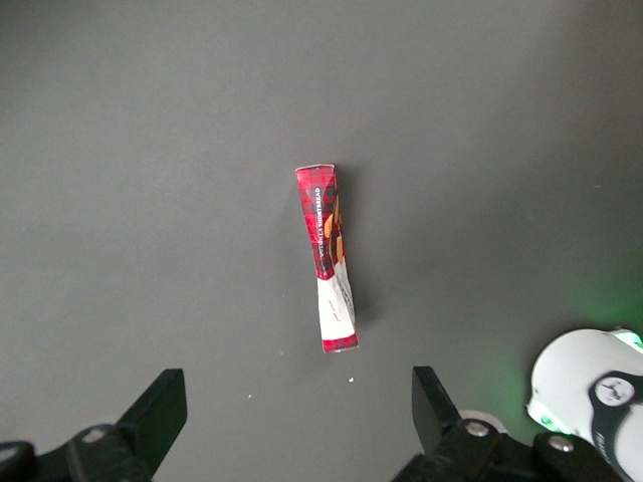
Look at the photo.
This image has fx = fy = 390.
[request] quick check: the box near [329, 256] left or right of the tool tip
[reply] Right.
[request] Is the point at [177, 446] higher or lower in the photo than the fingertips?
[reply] Lower.
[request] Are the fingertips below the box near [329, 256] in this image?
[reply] Yes.
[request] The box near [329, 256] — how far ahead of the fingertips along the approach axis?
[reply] 10.4 inches.
